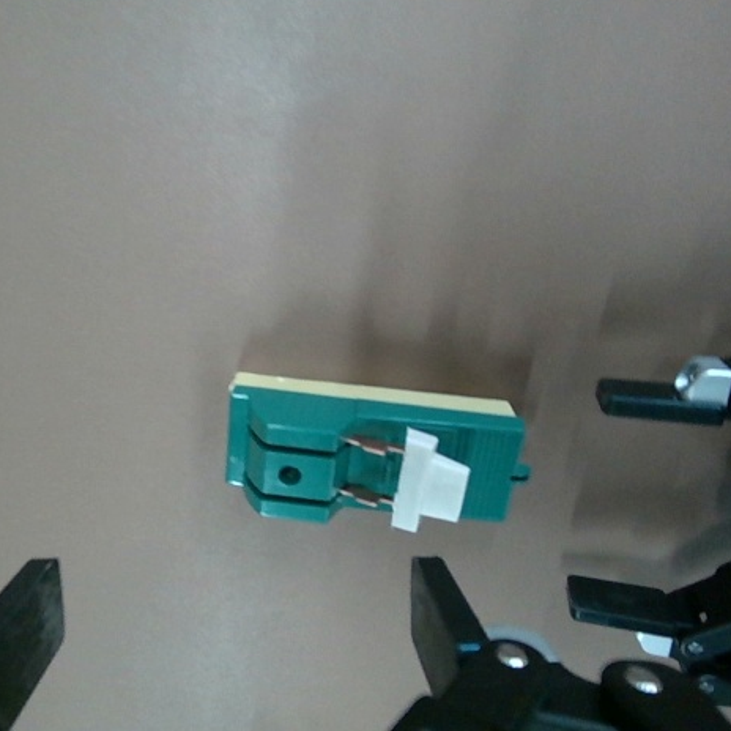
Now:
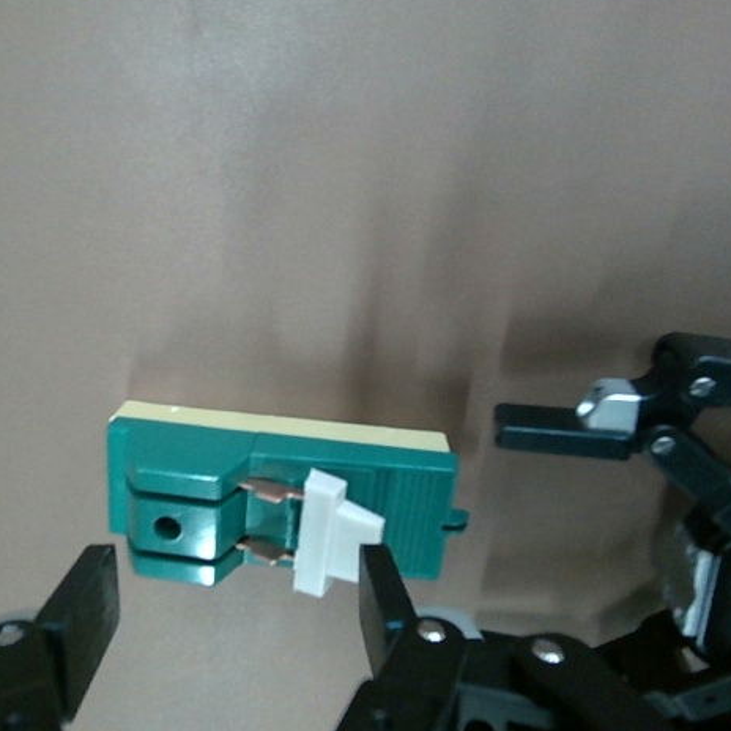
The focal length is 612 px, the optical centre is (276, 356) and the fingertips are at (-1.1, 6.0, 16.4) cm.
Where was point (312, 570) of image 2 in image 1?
[408, 510]
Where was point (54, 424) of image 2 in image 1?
[173, 393]
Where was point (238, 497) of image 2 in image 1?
[346, 451]
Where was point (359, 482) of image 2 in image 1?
[445, 440]
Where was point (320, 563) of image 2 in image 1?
[415, 504]
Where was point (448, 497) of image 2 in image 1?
[516, 452]
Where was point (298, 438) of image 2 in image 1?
[390, 404]
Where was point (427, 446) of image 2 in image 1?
[497, 411]
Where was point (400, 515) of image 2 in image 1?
[477, 467]
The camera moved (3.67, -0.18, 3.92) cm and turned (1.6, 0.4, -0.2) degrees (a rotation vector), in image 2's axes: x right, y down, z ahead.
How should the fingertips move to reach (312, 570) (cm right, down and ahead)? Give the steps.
Match in image 1: (408, 510)
Lens distortion: small
With the camera's turn undone = (408, 510) rotated by (-1.6, -0.4, 0.2) degrees = (404, 529)
Parallax in x = 404 - 312 = 92 px
Pixels from centre = 404 - 276 = 128 px
Depth = (focal length * move right - pixels from centre * move ahead) / parallax = (612 * 3.67 - 128 * 3.92) / 92 = (2246.04 - 501.76) / 92 = 1744.28 / 92 = 19.0 cm
Right of the camera = (x - centre x) * depth / focal length = (312 - 276) * 19.0 / 612 = 1.1 cm
Down from the camera = (y - centre y) * depth / focal length = (570 - 356) * 19.0 / 612 = 6.6 cm
From the fingertips = (right, down, depth) - fingertips = (1.1, 6.6, 19.0) - (-1.1, 6.0, 16.4) = (2.2, 0.6, 2.6) cm
Between the fingers? no
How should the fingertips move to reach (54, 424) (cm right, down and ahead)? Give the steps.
Match in image 1: (173, 393)
Lens distortion: small
With the camera's turn undone = (173, 393) rotated by (-1.6, -0.4, 0.2) degrees = (168, 410)
Parallax in x = 168 - 54 = 114 px
Pixels from centre = 168 - 276 = -108 px
Depth = (focal length * move right - pixels from centre * move ahead) / parallax = (612 * 3.67 - (-108) * 3.92) / 114 = (2246.04 - (-423.36)) / 114 = 2669.4 / 114 = 23.4 cm
Right of the camera = (x - centre x) * depth / focal length = (54 - 276) * 23.4 / 612 = -8.5 cm
Down from the camera = (y - centre y) * depth / focal length = (424 - 356) * 23.4 / 612 = 2.6 cm
From the fingertips = (right, down, depth) - fingertips = (-8.5, 2.6, 23.4) - (-1.1, 6.0, 16.4) = (-7.4, -3.4, 7.0) cm
Between the fingers? no
